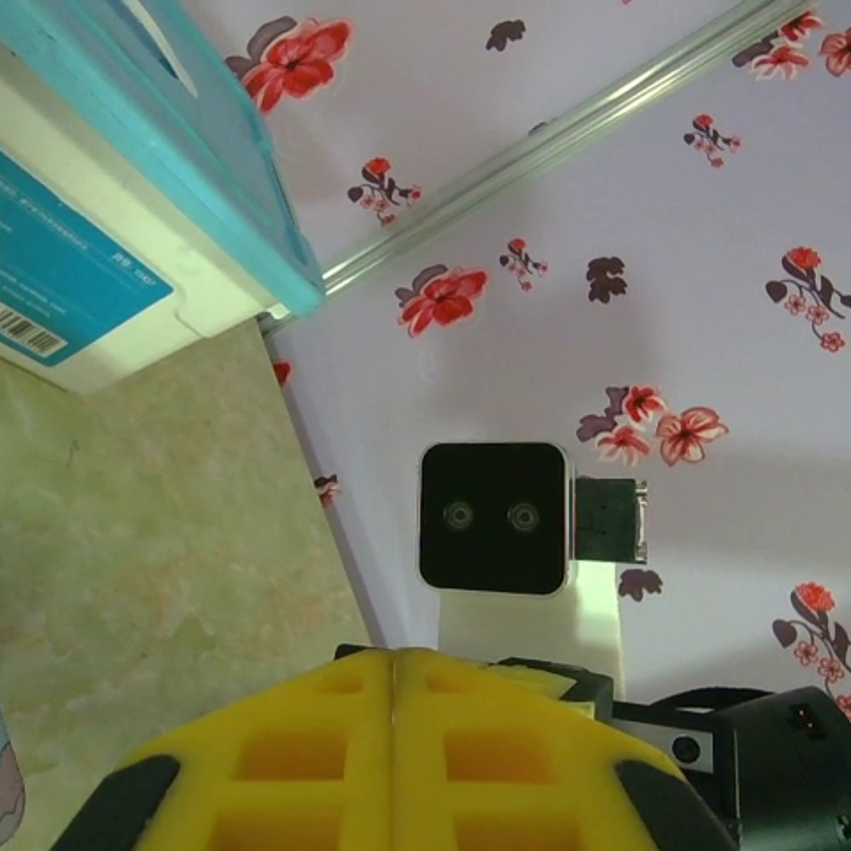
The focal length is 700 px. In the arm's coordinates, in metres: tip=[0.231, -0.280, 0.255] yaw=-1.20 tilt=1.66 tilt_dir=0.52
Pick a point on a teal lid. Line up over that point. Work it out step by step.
Teal lid: at (199, 151)
Spot straight below the gripper: left of the picture
Error right in the picture ~ -0.114 m, ignoring height (the point only appears right of the landing spot because of the viewpoint)
Error up in the picture ~ 0.293 m
Picture right, in the arm's axes = (cos(yaw), sin(yaw)) = (cos(-1.20), sin(-1.20)) = (0.362, -0.932)
Picture up, in the arm's axes = (-sin(yaw), cos(yaw)) = (0.932, 0.362)
Move = error right * picture right + error up * picture up = -0.114 * (0.362, -0.932) + 0.293 * (0.932, 0.362) = (0.232, 0.212) m
Target = tip + move = (0.231, -0.280) + (0.232, 0.212) = (0.463, -0.068) m
Length of the move = sqrt(0.232**2 + 0.212**2) = 0.314 m
Lined up already (within 0.02 m)? 0.314 >= 0.02, so no
